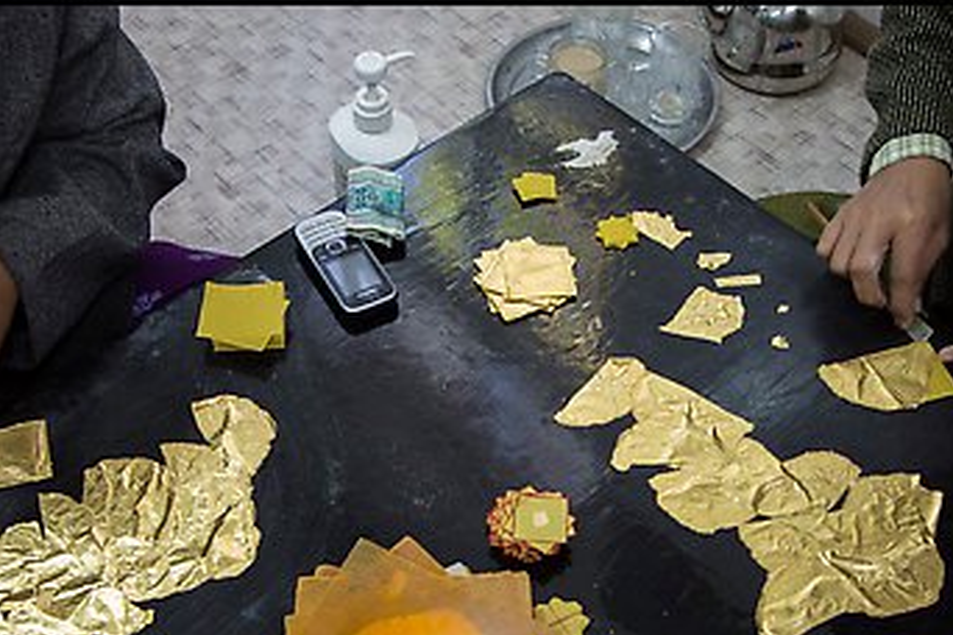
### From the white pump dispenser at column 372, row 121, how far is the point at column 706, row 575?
68.0 centimeters

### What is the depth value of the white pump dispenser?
157.1 centimeters

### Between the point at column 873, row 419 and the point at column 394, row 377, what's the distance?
31.5 centimeters

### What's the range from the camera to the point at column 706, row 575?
106.6 centimeters

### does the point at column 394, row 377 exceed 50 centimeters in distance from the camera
yes

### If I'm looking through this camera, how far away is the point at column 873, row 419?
112.2 centimeters

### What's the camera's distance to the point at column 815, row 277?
119.0 centimeters

